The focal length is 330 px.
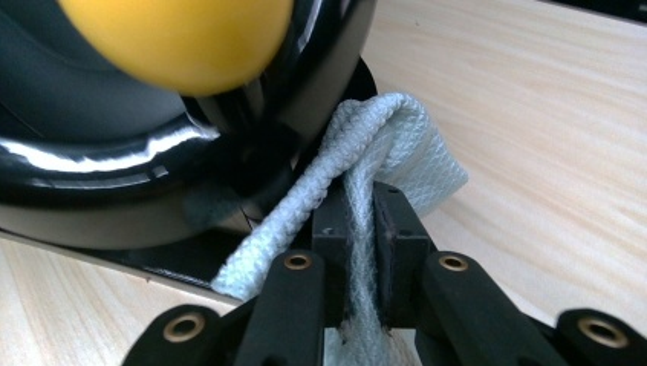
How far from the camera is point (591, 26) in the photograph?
255 mm

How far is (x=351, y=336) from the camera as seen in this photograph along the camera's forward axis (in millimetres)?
79

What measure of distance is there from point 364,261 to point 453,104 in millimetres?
168

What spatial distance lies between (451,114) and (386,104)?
0.424 feet

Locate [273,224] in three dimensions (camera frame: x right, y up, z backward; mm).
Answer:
(-13, -11, -88)

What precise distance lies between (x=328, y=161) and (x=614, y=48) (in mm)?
266

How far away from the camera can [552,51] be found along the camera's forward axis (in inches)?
9.52

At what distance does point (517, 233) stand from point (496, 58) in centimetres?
14.7

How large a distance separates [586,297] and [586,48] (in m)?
0.20

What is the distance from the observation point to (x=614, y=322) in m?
0.05

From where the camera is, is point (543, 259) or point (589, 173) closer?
point (543, 259)

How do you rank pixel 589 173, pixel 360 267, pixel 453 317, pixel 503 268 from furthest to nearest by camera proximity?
pixel 589 173 → pixel 503 268 → pixel 360 267 → pixel 453 317

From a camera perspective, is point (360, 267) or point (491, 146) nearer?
point (360, 267)

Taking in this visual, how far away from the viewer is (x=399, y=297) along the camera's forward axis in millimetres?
74

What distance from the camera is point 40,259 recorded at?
0.18 meters

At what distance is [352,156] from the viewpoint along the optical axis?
95mm

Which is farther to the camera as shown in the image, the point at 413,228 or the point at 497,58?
the point at 497,58

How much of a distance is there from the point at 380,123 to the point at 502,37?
8.76 inches

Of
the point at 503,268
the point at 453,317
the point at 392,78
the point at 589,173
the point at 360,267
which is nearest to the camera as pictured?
the point at 453,317

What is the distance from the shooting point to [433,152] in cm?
11.7

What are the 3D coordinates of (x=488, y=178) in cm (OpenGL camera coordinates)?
(8.9, 0.3, -17.9)

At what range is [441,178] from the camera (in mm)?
129

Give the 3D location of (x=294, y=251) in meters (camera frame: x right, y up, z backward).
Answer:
(-0.006, -0.015, -0.072)
